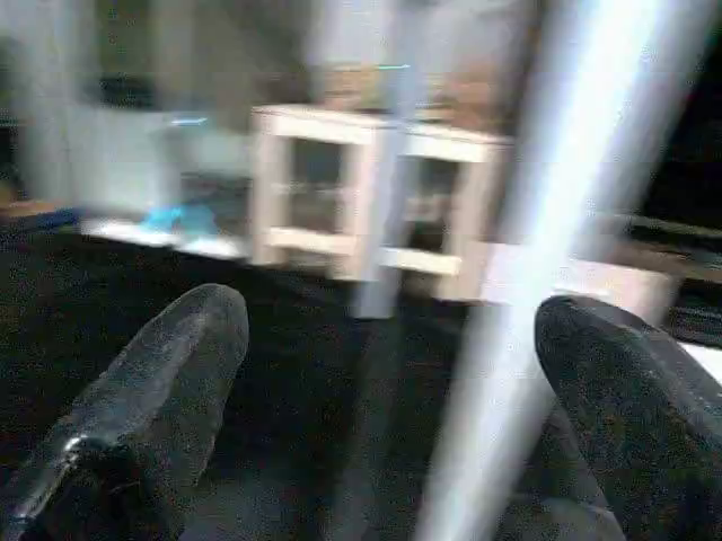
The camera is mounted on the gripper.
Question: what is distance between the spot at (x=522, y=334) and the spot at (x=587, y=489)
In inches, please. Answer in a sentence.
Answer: The distance from the spot at (x=522, y=334) to the spot at (x=587, y=489) is 6.4 inches.

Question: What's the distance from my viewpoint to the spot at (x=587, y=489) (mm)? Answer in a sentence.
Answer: The z-distance from the camera to the spot at (x=587, y=489) is 327 millimetres.

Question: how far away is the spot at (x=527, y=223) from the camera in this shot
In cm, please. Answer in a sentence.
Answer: Measured from the camera, the spot at (x=527, y=223) is 23.7 centimetres away.

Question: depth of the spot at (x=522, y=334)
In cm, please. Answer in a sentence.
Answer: From the viewpoint of this photo, the spot at (x=522, y=334) is 25.9 centimetres away.

